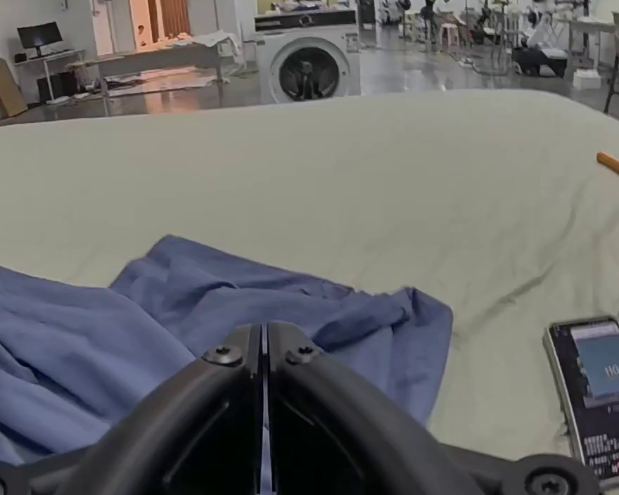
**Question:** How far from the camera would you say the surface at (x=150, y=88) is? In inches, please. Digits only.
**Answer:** 216.1

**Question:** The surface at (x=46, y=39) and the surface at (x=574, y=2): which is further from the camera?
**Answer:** surface at (x=46, y=39)

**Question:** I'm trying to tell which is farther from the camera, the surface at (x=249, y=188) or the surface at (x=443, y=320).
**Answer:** surface at (x=249, y=188)

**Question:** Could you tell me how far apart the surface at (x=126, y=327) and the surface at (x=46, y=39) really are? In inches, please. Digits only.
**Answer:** 259.5

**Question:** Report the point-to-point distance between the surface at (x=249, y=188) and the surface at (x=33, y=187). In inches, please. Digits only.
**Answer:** 17.5

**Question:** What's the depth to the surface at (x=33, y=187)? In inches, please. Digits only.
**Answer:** 25.5

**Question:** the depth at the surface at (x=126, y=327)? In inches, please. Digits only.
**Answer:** 13.8

